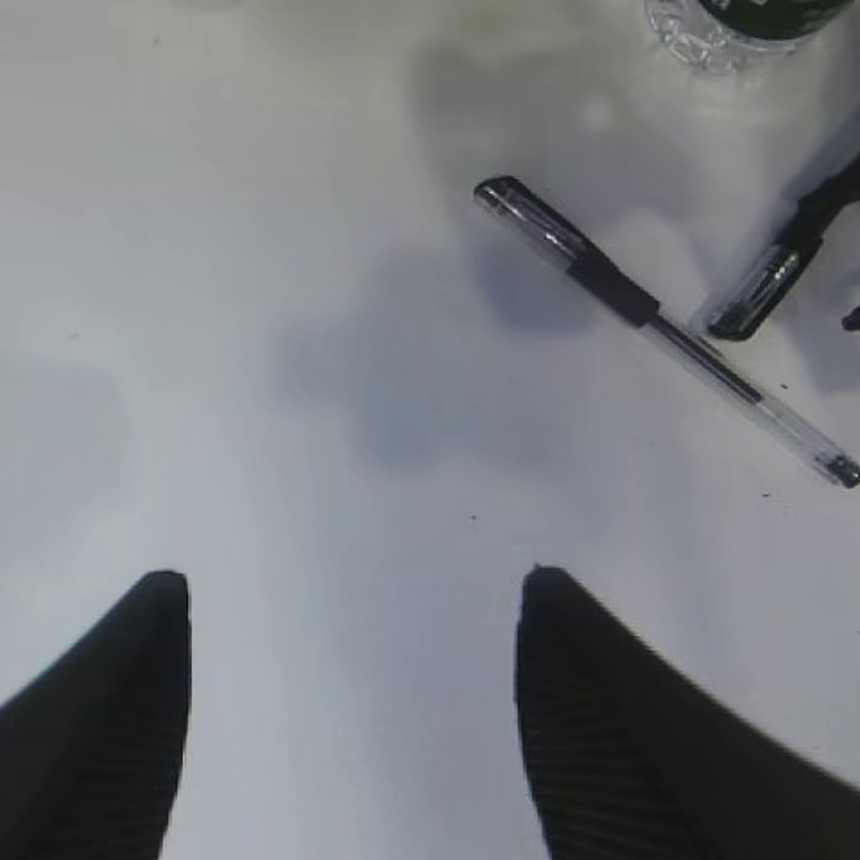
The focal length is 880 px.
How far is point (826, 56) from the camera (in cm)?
30.3
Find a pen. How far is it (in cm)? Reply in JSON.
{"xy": [504, 196], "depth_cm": 28.0}
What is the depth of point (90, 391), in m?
0.265
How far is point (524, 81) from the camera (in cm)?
29.1
